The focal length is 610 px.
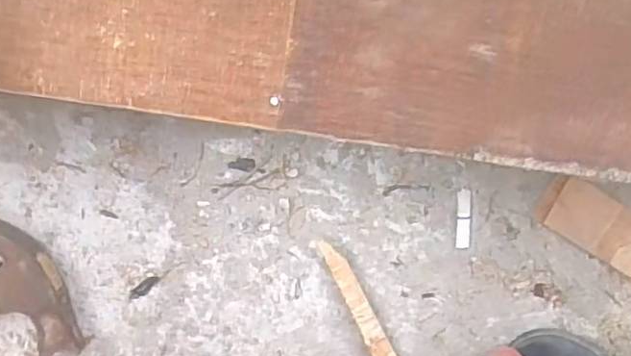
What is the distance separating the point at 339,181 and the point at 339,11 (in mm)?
139

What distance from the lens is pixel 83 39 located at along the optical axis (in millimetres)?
330

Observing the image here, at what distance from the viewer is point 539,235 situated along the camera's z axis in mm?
437

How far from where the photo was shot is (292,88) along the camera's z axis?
330mm

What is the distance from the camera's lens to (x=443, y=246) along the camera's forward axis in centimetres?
43.8

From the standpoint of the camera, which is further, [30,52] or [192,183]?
[192,183]

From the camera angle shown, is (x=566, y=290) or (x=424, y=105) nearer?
(x=424, y=105)

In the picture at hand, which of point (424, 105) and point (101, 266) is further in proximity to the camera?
point (101, 266)

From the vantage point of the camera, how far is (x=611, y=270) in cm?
44.2

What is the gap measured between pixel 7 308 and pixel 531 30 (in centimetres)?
37.7

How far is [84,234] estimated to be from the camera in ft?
1.41

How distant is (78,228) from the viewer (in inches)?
16.91

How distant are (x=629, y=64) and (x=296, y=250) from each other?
236 mm

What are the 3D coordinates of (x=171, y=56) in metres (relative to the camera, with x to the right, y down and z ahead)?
(-0.080, -0.067, 0.330)

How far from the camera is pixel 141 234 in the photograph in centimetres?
43.1

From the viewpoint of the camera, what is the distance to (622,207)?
433 mm

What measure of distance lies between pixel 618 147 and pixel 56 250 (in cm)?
36.8

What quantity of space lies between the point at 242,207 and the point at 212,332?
0.10 metres

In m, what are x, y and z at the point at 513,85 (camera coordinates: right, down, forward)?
(0.104, -0.049, 0.326)

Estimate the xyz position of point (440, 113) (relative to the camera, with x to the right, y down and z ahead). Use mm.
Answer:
(67, -35, 329)
